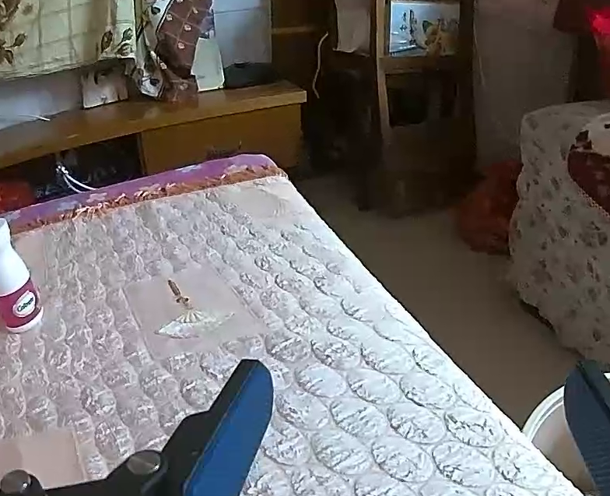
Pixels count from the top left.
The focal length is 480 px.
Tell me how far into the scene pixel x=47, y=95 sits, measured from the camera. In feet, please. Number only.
4.9
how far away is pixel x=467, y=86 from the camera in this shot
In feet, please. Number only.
4.9
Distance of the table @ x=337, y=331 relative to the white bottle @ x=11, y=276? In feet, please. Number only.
1.1
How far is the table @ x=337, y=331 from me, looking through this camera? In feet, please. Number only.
1.3
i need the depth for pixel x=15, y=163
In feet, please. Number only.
4.2
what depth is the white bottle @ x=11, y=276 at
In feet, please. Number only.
1.4
